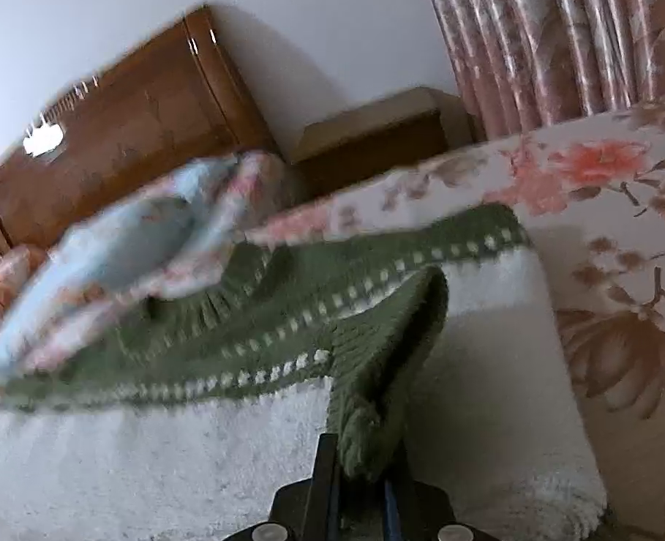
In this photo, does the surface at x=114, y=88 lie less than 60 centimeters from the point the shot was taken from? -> No
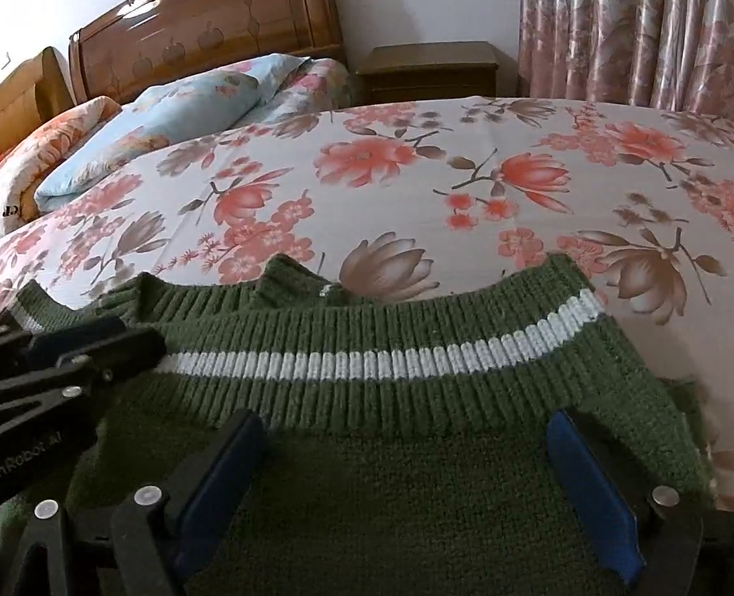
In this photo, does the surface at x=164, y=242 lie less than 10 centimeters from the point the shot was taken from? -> No
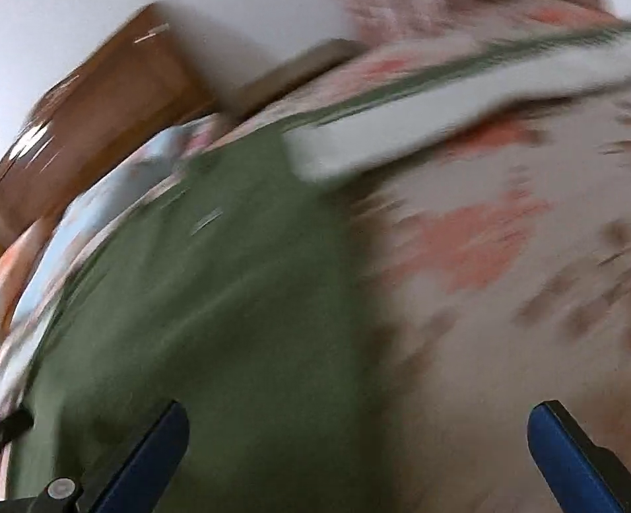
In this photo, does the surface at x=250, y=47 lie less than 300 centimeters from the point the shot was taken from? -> Yes
